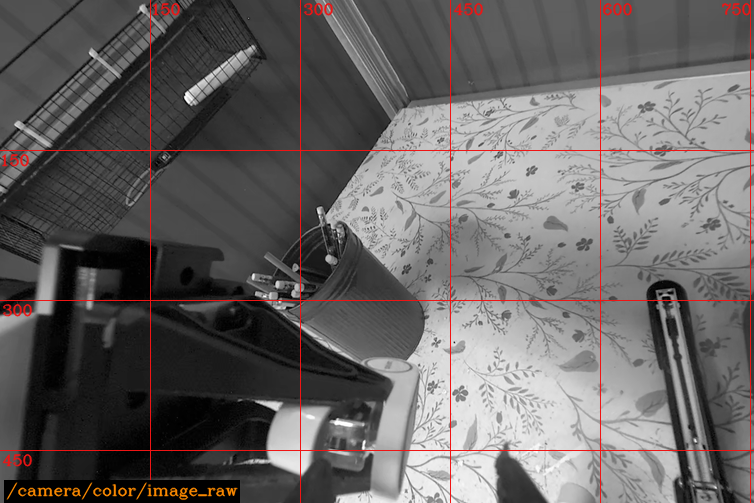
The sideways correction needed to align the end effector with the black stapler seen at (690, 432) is 19.0 centimetres right.
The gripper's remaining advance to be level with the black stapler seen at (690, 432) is 10.8 centimetres.
